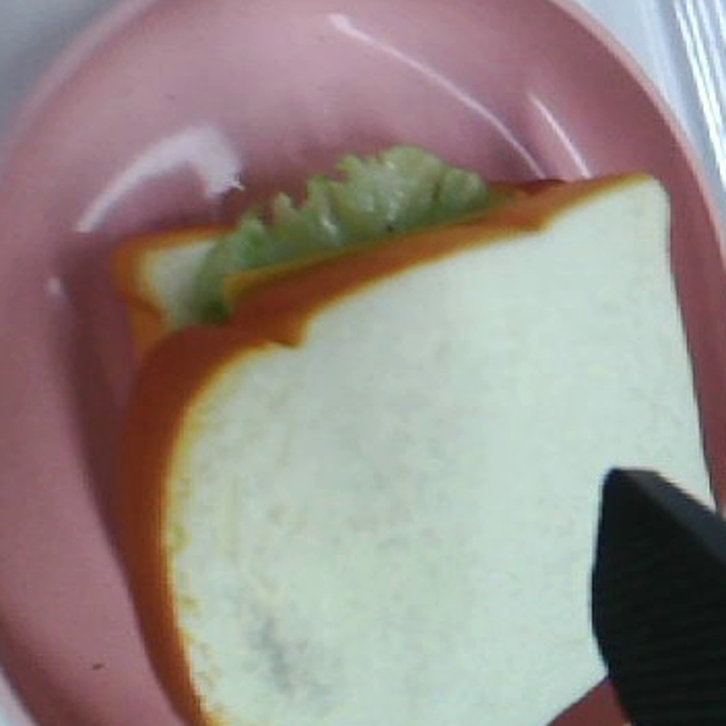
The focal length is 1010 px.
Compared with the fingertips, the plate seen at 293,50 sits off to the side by 0.4 cm right.
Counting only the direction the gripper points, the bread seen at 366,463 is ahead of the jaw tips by 6.9 cm.
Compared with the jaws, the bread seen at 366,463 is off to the right.
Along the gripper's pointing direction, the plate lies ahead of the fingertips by 13.7 cm.
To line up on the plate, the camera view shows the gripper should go up.
